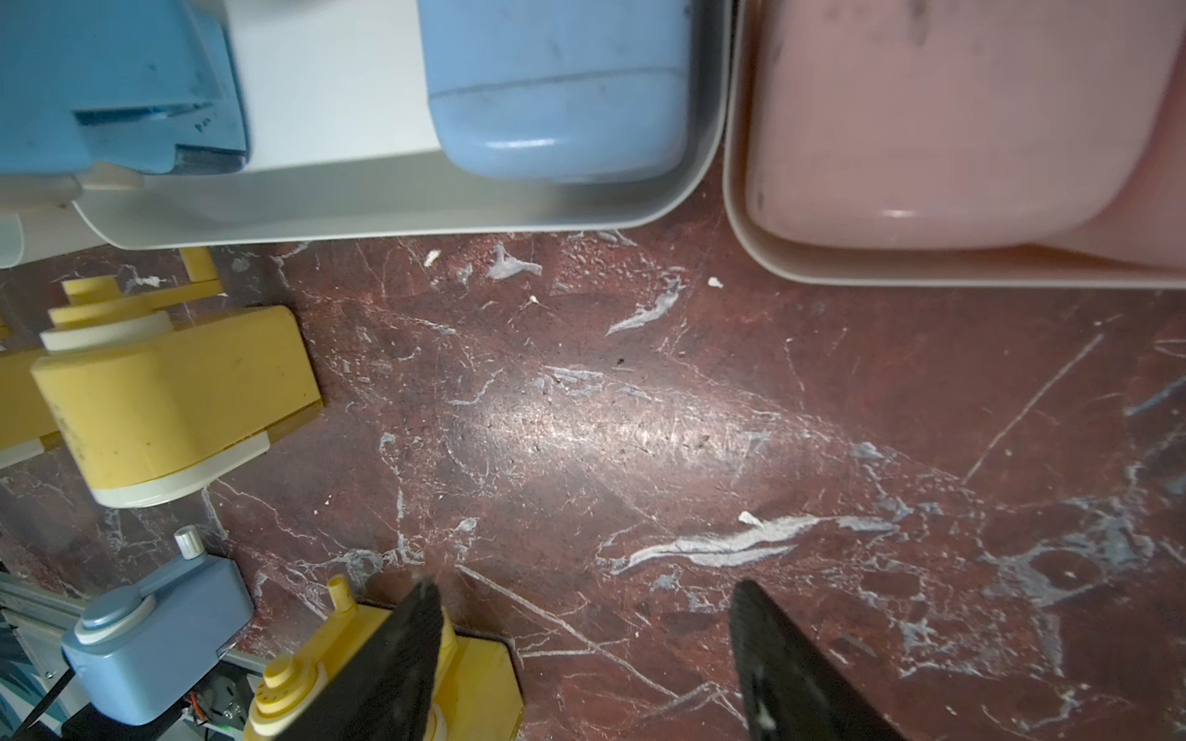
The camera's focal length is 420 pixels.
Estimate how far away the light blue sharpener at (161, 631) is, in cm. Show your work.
True size ≈ 8.0 cm
Opposite edges: (124, 586), (200, 678)
Size in the image = sqrt((200 - 124)^2 + (678 - 586)^2) = 119 px
Depth = focal length * true size / size in the image = 420 * 8.0 / 119 = 28.2 cm
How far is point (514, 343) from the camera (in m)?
0.19
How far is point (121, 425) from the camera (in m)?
0.16
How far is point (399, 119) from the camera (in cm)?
17.0
